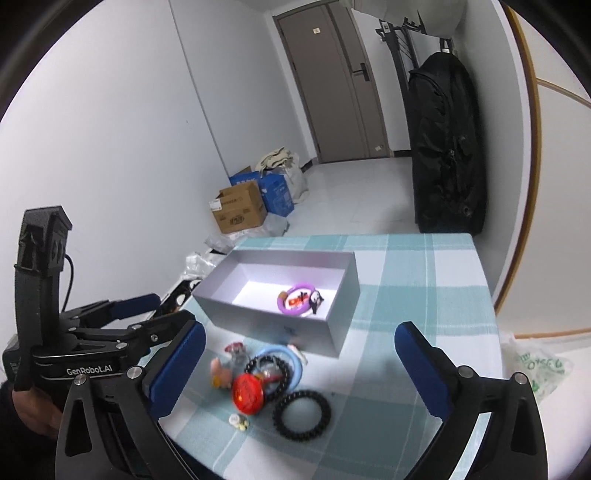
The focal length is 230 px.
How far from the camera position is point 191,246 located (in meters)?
1.168

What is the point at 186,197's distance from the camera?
1116 millimetres

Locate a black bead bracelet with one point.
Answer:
[303,415]

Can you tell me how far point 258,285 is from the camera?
0.341 metres

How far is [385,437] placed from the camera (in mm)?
130

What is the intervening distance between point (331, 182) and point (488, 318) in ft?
6.106

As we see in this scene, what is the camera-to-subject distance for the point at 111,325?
0.728 meters

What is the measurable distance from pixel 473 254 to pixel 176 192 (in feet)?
4.131

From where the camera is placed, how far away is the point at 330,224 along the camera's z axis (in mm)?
1310

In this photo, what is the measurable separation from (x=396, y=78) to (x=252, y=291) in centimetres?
241.8

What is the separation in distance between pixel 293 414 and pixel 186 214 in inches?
47.32

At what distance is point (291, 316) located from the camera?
0.626 ft

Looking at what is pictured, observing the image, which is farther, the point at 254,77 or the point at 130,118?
the point at 254,77

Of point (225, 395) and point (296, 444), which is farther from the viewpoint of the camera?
point (225, 395)

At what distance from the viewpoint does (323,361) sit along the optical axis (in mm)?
211

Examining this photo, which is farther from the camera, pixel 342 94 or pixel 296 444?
pixel 342 94

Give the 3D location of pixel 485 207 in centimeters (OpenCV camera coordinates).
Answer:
(40.3, -10.7, 36.9)

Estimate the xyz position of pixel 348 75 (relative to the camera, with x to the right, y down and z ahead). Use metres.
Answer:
(0.490, -1.851, 1.758)
